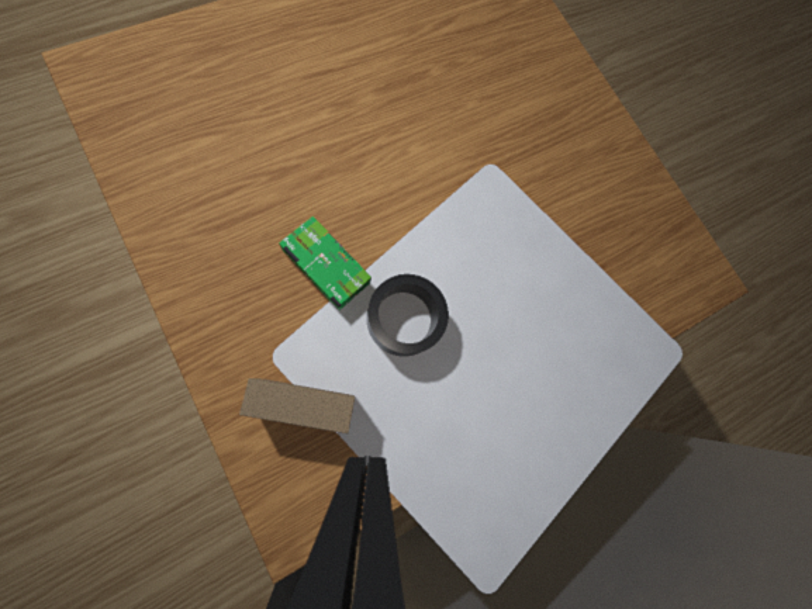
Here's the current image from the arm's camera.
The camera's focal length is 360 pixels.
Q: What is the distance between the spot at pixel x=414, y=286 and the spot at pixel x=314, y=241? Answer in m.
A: 0.144
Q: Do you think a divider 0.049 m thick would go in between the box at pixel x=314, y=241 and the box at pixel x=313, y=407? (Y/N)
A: Y
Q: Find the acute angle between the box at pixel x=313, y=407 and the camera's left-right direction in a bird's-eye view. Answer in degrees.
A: 10
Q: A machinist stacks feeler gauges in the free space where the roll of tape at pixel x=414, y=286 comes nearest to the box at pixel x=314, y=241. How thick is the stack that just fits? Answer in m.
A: 0.017
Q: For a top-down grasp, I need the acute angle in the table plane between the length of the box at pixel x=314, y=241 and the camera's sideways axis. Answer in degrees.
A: 46
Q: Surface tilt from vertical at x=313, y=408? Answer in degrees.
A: 90
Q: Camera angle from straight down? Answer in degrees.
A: 15
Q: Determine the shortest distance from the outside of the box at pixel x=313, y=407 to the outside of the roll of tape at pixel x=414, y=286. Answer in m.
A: 0.070
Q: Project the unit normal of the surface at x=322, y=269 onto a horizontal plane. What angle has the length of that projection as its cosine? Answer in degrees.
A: 90
